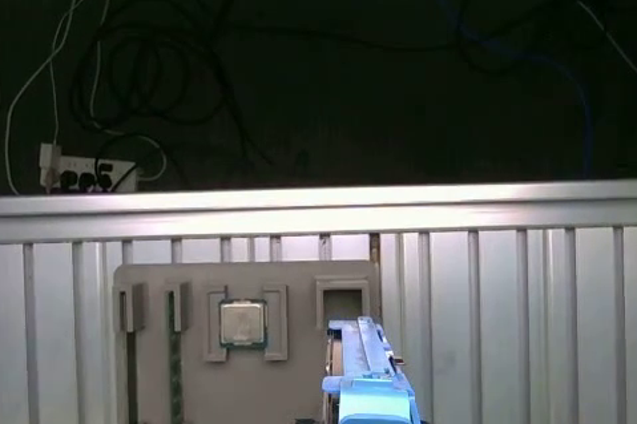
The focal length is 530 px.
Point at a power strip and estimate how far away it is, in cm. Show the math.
Location: (64, 173)
Endpoints: (39, 166), (136, 176)
Size in pixels = sqrt((136 - 39)^2 + (176 - 166)^2) = 98 px
True size: about 21.5 cm
Distance = focal length * true size / size in pixels = 530 * 21.5 / 98 = 116.3 cm
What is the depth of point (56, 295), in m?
0.419
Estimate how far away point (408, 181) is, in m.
1.243
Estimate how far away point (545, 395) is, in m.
0.425
